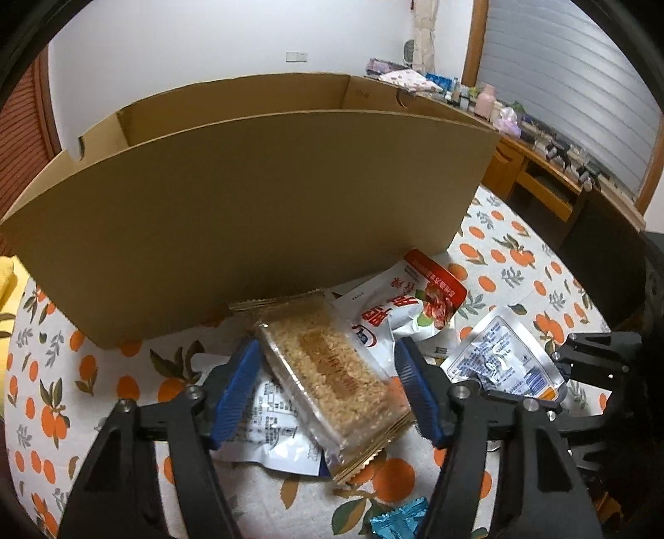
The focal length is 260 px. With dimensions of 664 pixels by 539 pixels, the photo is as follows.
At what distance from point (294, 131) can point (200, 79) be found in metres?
1.975

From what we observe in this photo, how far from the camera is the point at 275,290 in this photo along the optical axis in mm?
160

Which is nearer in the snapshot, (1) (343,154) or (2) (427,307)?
(1) (343,154)

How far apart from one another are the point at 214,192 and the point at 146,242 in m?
0.040

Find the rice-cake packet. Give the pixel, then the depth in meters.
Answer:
(333,374), 0.113 meters

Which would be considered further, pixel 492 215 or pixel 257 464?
pixel 492 215

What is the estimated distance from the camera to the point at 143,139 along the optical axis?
21.2cm

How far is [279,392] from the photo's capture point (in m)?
0.119

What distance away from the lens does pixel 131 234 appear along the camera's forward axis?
8.4 cm

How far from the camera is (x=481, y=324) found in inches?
5.66

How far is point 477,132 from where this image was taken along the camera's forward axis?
0.394ft

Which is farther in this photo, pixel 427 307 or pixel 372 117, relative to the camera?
pixel 427 307

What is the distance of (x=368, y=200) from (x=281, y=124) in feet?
0.218

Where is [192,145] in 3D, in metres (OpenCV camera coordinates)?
(-0.048, -0.046, 0.072)

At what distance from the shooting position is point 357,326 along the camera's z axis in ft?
0.521

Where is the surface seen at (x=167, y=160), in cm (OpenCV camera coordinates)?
(-5.8, -4.1, 7.1)

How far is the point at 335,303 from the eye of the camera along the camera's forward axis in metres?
0.175

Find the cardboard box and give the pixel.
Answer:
(257, 216)

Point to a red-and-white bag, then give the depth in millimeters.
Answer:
(398, 307), 153 millimeters

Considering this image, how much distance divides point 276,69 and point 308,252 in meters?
2.040
